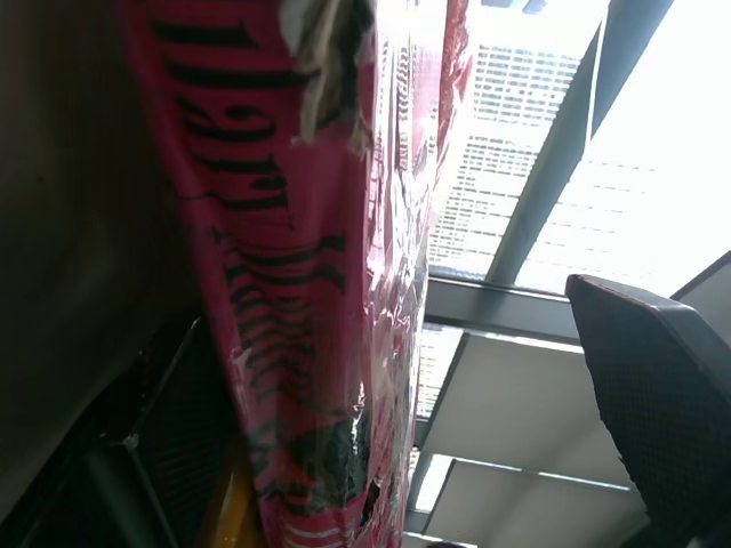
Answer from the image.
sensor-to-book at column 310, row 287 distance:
5.7 cm
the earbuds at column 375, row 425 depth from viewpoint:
earbuds not found
